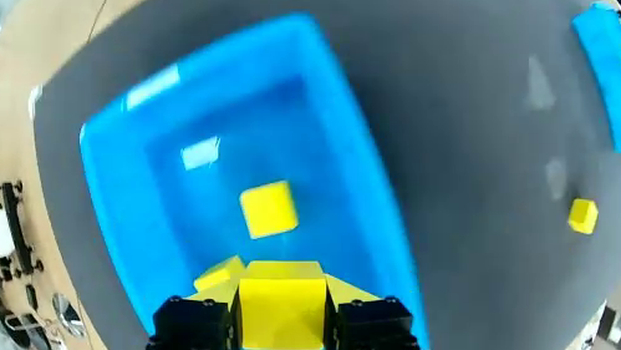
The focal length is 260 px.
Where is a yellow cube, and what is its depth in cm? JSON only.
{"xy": [268, 207], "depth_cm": 17.0}
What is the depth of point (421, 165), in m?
0.185
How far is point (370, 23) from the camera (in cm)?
18.7
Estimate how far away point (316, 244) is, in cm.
19.5
